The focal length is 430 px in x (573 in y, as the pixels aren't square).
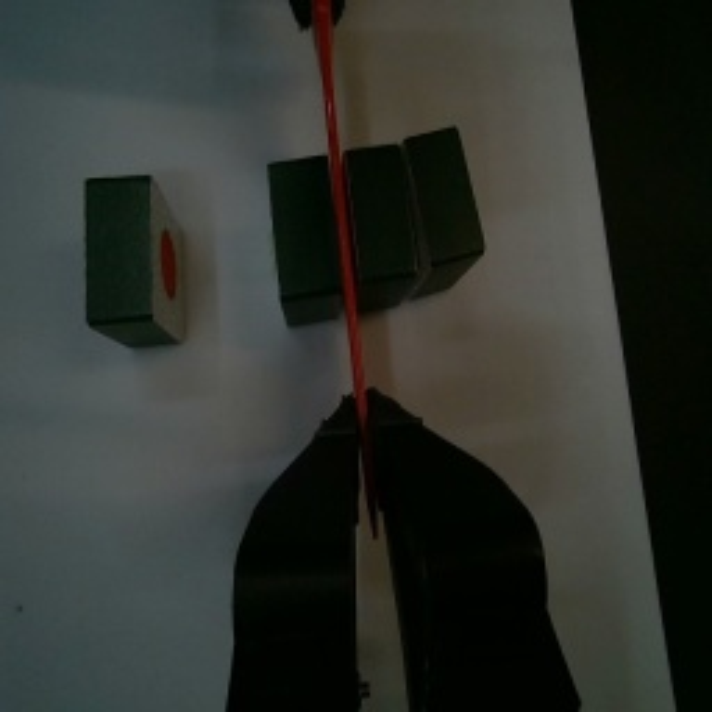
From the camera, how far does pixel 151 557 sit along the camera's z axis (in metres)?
0.153

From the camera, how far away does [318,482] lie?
91mm

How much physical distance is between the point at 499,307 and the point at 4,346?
0.615 feet

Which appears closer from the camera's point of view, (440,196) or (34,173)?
(440,196)

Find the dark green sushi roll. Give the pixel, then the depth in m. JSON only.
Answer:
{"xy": [379, 223], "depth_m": 0.135}

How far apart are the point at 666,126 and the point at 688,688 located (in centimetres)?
17.4

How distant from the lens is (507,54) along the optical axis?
18.3 centimetres

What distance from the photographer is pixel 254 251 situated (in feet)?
0.544

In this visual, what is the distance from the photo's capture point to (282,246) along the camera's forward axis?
132 millimetres

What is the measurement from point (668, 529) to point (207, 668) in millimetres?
183

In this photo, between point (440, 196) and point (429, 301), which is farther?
point (429, 301)

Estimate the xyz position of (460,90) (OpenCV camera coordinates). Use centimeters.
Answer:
(4.4, -8.6, 17.9)

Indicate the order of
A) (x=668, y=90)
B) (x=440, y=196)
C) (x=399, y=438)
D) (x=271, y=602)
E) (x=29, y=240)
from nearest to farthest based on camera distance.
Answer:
(x=271, y=602), (x=399, y=438), (x=440, y=196), (x=29, y=240), (x=668, y=90)

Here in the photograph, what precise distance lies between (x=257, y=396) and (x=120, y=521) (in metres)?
0.059

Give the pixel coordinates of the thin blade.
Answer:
[340, 223]

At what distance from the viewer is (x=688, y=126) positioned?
0.611 ft

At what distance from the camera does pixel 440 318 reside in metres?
0.170

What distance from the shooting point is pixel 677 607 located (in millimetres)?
168

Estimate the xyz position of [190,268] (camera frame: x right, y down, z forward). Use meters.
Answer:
(-0.063, -0.027, 0.163)
